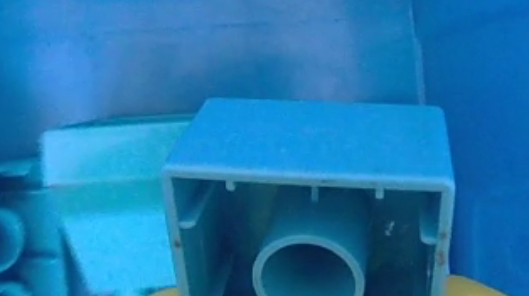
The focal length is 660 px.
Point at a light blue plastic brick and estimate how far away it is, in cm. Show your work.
Pixel: (312, 207)
Edge pixels: (180, 287), (443, 285)
Apparent size = √((443 - 180)² + (287 - 285)²) = 263 px
Physical size ≈ 2.9 cm
Depth = focal length × physical size / apparent size = 660 × 2.9 / 263 = 7.3 cm
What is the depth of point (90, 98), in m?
0.163
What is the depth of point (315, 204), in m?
0.072
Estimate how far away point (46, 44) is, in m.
0.163
